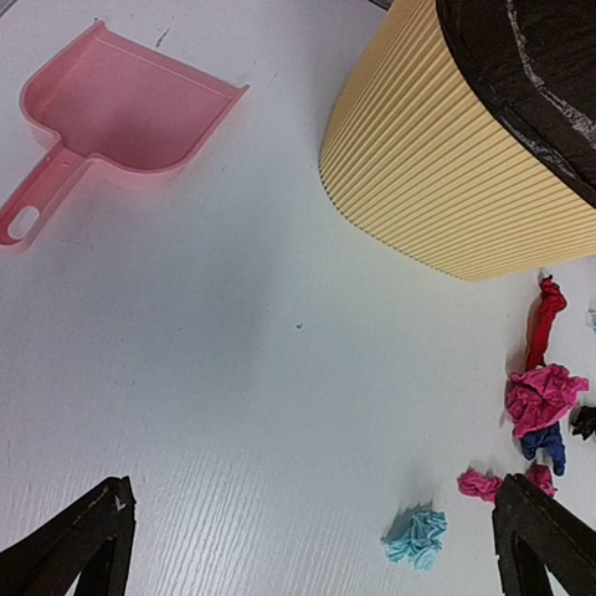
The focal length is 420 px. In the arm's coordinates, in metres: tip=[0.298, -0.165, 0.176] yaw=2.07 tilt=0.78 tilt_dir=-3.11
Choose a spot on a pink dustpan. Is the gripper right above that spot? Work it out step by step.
Pink dustpan: at (112, 106)
Going straight down, the gripper lands at: (200, 435)
Error right in the image ~ -0.085 m
Error up in the image ~ 0.224 m
Image right, in the arm's axes = (cos(yaw), sin(yaw)) = (cos(2.07), sin(2.07)) = (-0.479, 0.878)
Image up, in the arm's axes = (-sin(yaw), cos(yaw)) = (-0.878, -0.479)
Move = error right * image right + error up * image up = -0.085 * (-0.479, 0.878) + 0.224 * (-0.878, -0.479) = (-0.156, -0.182) m
Goal = tip + move = (0.298, -0.165) + (-0.156, -0.182) = (0.142, -0.347) m
Length of the move = sqrt((-0.156)**2 + (-0.182)**2) = 0.240 m
Lined up (within 0.02 m)? 0.240 >= 0.02, so no
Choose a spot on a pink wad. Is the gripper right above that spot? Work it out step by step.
Pink wad: at (543, 394)
Going straight down, the gripper lands at: (200, 435)
Error right in the image ~ 0.275 m
Error up in the image ~ 0.019 m
Image right, in the arm's axes = (cos(yaw), sin(yaw)) = (cos(2.07), sin(2.07)) = (-0.479, 0.878)
Image up, in the arm's axes = (-sin(yaw), cos(yaw)) = (-0.878, -0.479)
Move = error right * image right + error up * image up = 0.275 * (-0.479, 0.878) + 0.019 * (-0.878, -0.479) = (-0.148, 0.232) m
Goal = tip + move = (0.298, -0.165) + (-0.148, 0.232) = (0.150, 0.067) m
Length of the move = sqrt((-0.148)**2 + 0.232**2) = 0.275 m
Lined up (within 0.02 m)? 0.275 >= 0.02, so no
